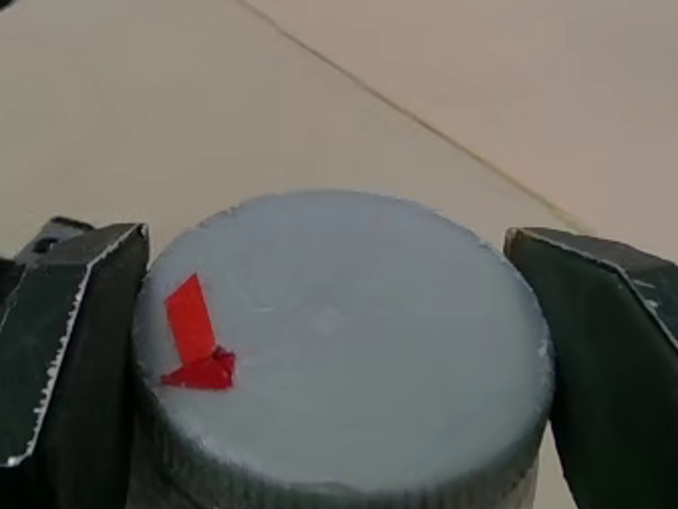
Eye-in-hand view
**Question:** Give the depth of the point at (451, 338) relative to the camera.
**Answer:** Judging by eye, the point at (451, 338) is 8.6 cm from the camera.

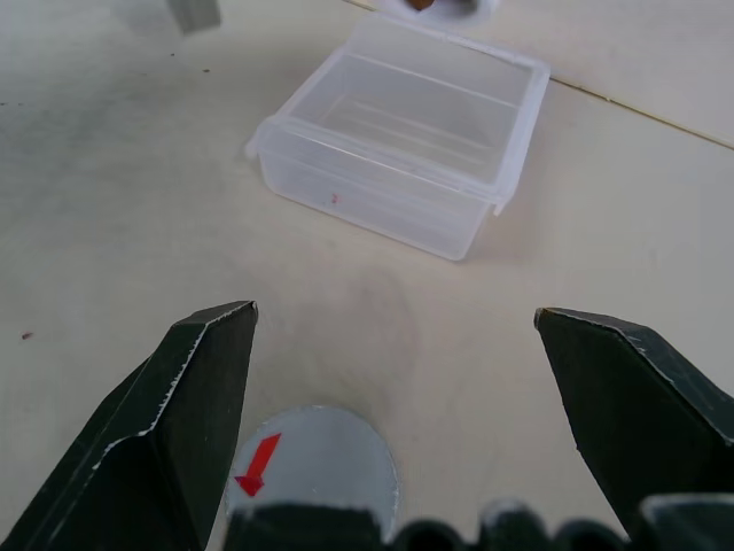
**Question:** Give the depth of the point at (465, 362) relative to the camera.
**Answer:** Judging by eye, the point at (465, 362) is 17.2 cm from the camera.

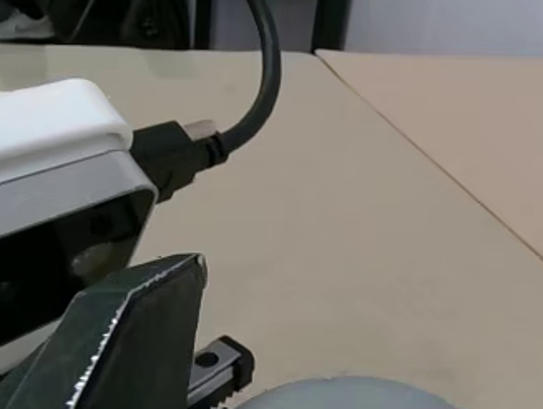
**Question:** Give the depth of the point at (439, 368) relative to the camera.
**Answer:** Judging by eye, the point at (439, 368) is 30.9 cm from the camera.

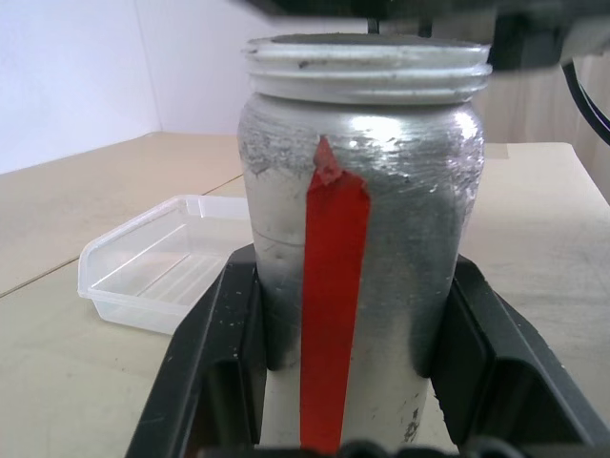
**Question:** Give the depth of the point at (184, 285) relative to the camera.
**Answer:** Judging by eye, the point at (184, 285) is 25.3 cm from the camera.

